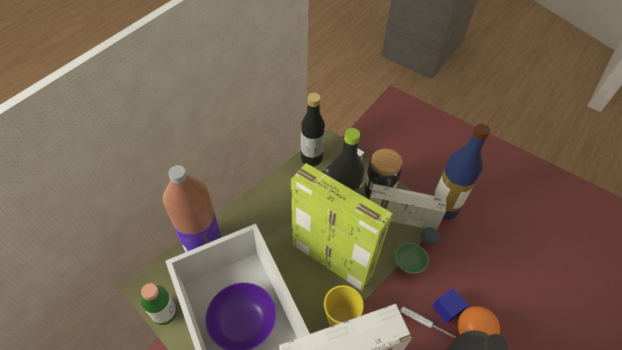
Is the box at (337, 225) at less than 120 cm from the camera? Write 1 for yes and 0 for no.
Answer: 1
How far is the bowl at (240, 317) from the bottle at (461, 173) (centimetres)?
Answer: 57.7
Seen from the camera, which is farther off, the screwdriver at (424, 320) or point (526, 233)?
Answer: point (526, 233)
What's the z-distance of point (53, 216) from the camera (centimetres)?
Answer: 99.2
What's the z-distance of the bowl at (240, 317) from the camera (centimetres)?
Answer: 96.7
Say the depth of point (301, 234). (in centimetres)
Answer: 100.4
